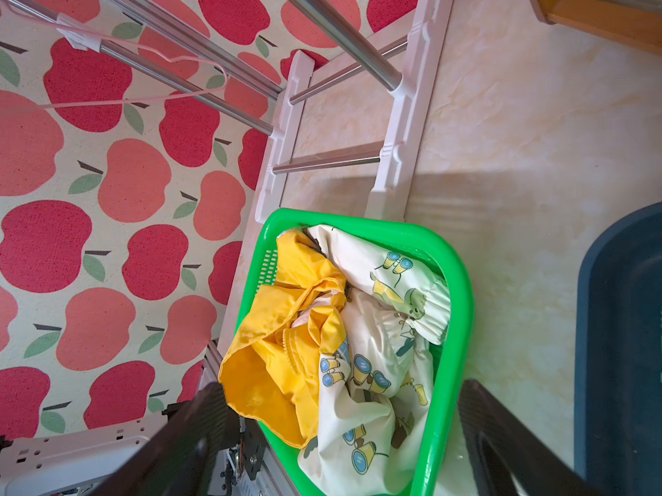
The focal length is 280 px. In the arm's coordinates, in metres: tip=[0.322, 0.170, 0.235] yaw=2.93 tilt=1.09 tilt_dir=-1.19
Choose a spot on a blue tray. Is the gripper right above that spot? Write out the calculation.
Blue tray: at (650, 449)
Where the gripper would land: (533, 373)
Error right in the picture: about 0.059 m
Error up in the picture: about -0.040 m
Picture right, in the arm's axes = (cos(yaw), sin(yaw)) = (cos(2.93), sin(2.93)) = (-0.978, 0.210)
Picture up, in the arm's axes = (-sin(yaw), cos(yaw)) = (-0.210, -0.978)
Move = error right * picture right + error up * picture up = 0.059 * (-0.978, 0.210) + (-0.040) * (-0.210, -0.978) = (-0.049, 0.052) m
Goal = tip + move = (0.322, 0.170) + (-0.049, 0.052) = (0.273, 0.222) m
Length of the move = sqrt((-0.049)^2 + 0.052^2) = 0.071 m
Lined up (within 0.02 m)? 0.071 >= 0.02, so no
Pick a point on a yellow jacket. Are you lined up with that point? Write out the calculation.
Yellow jacket: at (268, 376)
Where the gripper would land: (533, 373)
Error right in the picture: about -0.317 m
Error up in the picture: about -0.019 m
Picture right, in the arm's axes = (cos(yaw), sin(yaw)) = (cos(2.93), sin(2.93)) = (-0.978, 0.210)
Picture up, in the arm's axes = (-sin(yaw), cos(yaw)) = (-0.210, -0.978)
Move = error right * picture right + error up * picture up = -0.317 * (-0.978, 0.210) + (-0.019) * (-0.210, -0.978) = (0.314, -0.048) m
Goal = tip + move = (0.322, 0.170) + (0.314, -0.048) = (0.636, 0.122) m
Length of the move = sqrt(0.314^2 + (-0.048)^2) = 0.318 m
Lined up (within 0.02 m)? 0.318 >= 0.02, so no
